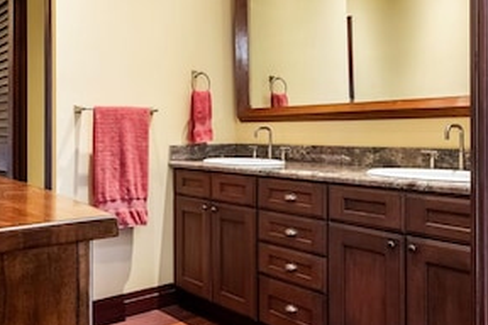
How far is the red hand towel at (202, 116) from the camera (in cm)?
318.4
